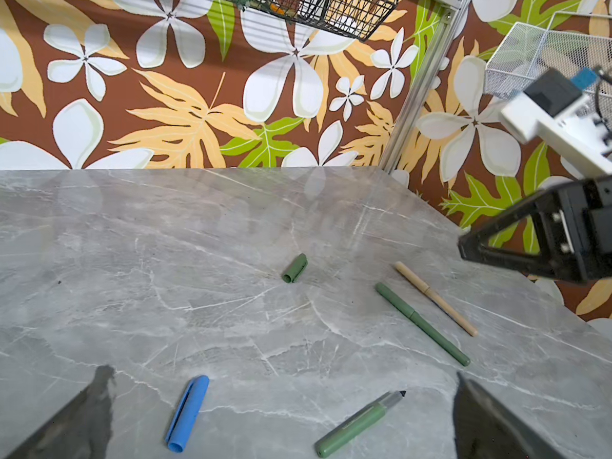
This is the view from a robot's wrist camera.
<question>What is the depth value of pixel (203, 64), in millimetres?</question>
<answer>526</answer>
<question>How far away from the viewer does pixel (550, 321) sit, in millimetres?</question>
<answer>591</answer>
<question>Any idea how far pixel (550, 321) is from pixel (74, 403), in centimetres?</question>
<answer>68.2</answer>
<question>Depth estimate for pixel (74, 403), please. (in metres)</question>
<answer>0.080</answer>
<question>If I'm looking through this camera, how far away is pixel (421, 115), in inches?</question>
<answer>34.2</answer>
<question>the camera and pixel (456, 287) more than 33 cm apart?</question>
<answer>Yes.</answer>
